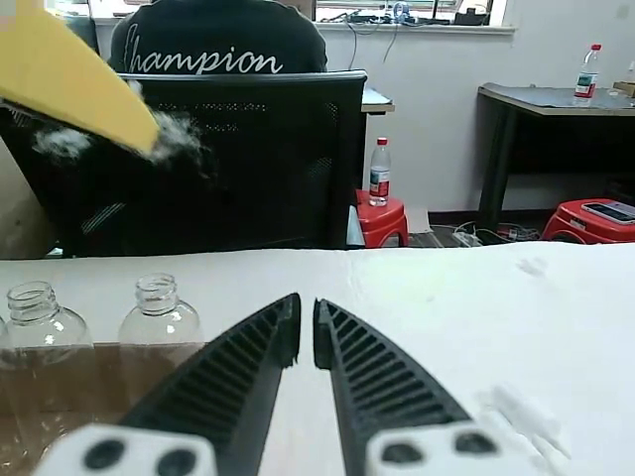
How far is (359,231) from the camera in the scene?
2.672 feet

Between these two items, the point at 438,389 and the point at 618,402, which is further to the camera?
the point at 618,402

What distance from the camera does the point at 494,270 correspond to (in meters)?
0.46

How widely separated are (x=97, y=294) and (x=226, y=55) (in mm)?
551

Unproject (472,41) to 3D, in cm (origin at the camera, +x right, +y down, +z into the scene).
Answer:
(65.3, -87.8, 200.0)

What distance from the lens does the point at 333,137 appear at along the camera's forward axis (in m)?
0.58

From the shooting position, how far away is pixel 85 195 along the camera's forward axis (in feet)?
2.05

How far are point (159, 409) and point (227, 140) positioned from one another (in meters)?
0.51

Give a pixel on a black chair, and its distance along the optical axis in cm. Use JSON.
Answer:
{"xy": [249, 149], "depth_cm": 57.5}

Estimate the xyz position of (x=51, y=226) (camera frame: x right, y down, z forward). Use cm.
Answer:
(-41.2, -1.8, 67.4)

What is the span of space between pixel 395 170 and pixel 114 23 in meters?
1.41

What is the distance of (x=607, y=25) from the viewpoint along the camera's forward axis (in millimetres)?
2023

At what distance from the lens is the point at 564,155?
2.08 meters

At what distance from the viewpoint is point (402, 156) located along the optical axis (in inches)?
86.81

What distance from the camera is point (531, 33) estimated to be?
2.02 meters

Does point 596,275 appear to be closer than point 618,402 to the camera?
No

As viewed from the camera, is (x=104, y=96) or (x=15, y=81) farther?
(x=104, y=96)

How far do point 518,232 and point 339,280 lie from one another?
2068 mm
